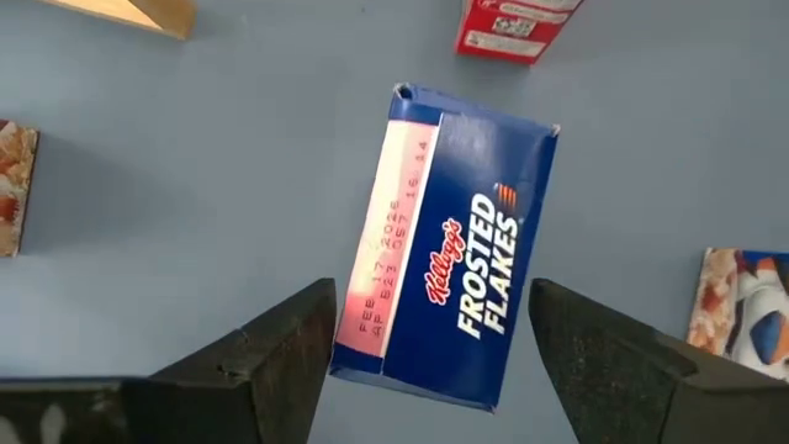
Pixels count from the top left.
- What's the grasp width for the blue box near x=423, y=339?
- 4.3 centimeters
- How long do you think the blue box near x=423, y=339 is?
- 7.5 centimeters
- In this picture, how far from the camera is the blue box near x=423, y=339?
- 10.0 centimeters
